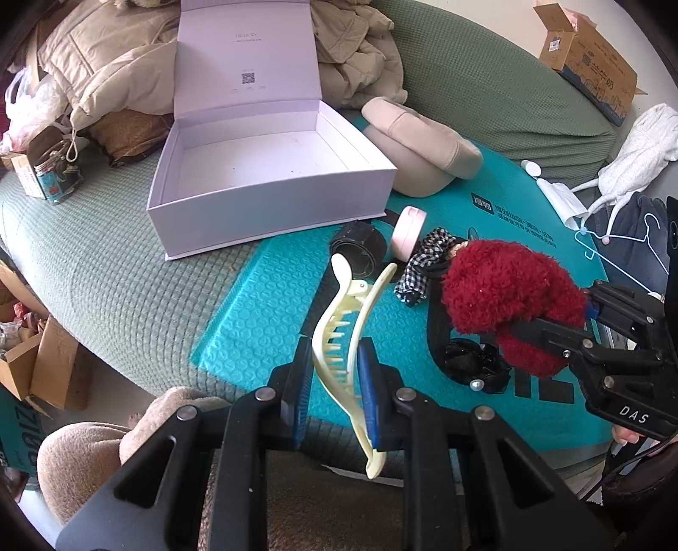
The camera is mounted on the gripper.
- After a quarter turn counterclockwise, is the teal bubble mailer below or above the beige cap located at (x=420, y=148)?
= below
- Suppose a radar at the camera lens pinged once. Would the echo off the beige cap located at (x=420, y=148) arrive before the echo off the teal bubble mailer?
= no
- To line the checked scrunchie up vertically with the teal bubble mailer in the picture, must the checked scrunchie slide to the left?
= yes
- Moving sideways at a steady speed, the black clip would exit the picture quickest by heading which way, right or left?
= right
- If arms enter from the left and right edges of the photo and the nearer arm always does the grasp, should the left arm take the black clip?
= no
